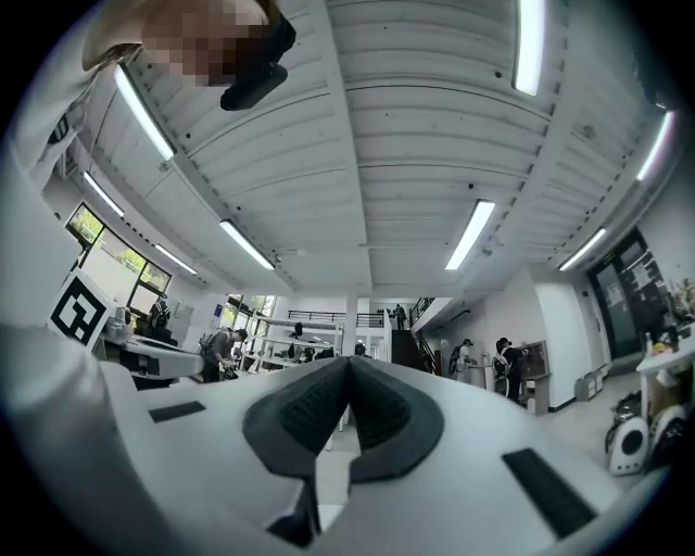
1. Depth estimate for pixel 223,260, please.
roughly 10.8 feet
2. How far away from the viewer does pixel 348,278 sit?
roughly 12.0 feet
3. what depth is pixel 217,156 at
roughly 4.5 feet
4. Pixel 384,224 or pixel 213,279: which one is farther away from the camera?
pixel 213,279
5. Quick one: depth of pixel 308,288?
roughly 13.3 feet
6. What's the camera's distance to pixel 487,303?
roughly 12.2 feet
